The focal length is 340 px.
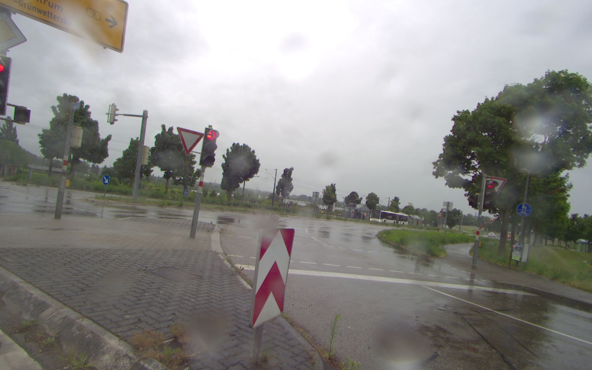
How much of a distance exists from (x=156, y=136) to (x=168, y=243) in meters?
36.7

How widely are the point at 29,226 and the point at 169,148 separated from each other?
36.0m

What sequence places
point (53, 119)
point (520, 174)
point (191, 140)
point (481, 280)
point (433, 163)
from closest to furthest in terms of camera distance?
point (191, 140) < point (481, 280) < point (520, 174) < point (433, 163) < point (53, 119)

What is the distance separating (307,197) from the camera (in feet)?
9.36

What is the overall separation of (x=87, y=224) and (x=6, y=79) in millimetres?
4504

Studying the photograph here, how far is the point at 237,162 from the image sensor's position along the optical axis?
50.0m

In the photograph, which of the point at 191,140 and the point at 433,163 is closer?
the point at 191,140

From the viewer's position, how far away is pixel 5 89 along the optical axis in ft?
21.8

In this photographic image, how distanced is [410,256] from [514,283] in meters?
5.82

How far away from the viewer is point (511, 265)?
1608cm

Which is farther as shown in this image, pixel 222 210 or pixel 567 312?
pixel 222 210

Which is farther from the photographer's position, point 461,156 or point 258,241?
point 461,156

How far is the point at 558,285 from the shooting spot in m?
11.4

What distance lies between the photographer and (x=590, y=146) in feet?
54.9

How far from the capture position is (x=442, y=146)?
65.4 ft

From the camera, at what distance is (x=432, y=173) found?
20952mm

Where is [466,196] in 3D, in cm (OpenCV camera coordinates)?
(1372, 92, 2724)

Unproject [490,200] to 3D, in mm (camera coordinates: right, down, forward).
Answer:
(7577, 604, 13145)

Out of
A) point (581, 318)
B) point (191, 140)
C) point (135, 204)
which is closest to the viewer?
point (581, 318)

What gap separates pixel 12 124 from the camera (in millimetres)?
7018

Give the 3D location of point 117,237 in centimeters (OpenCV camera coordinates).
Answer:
(-438, 125, 816)

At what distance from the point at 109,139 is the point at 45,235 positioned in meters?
35.6

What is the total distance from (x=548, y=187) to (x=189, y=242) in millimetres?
25290
